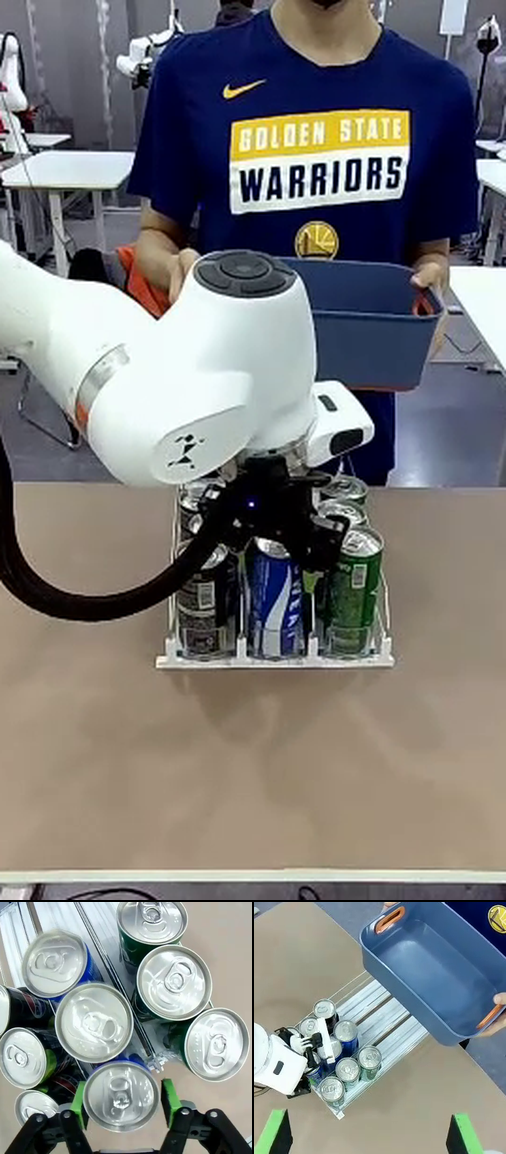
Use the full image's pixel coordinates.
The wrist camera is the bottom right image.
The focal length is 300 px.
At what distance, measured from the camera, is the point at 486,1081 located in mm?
764

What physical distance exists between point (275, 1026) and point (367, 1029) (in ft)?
0.828

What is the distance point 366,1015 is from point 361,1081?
0.183m

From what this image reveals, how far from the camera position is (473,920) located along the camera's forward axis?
2.210 ft

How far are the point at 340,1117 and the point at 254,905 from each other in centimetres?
194.4

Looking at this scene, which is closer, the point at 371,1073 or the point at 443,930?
the point at 443,930

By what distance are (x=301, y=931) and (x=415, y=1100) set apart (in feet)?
2.029

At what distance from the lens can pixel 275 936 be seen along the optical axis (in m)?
0.880

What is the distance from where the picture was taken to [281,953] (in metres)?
0.858

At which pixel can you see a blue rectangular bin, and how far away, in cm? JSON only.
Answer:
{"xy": [439, 967], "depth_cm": 63.1}

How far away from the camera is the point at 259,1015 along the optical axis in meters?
0.780

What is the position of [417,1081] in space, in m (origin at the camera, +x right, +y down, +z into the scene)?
(0.097, 0.136, 0.749)

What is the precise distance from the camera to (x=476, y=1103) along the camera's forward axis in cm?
73.9

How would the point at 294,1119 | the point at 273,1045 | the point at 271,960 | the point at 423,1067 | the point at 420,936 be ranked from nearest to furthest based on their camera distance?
the point at 273,1045 → the point at 420,936 → the point at 294,1119 → the point at 423,1067 → the point at 271,960

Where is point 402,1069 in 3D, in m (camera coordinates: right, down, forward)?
(0.059, 0.107, 0.757)

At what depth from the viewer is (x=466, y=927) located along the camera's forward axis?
555 mm

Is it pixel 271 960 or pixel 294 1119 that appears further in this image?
pixel 271 960

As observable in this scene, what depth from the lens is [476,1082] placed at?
0.759 m
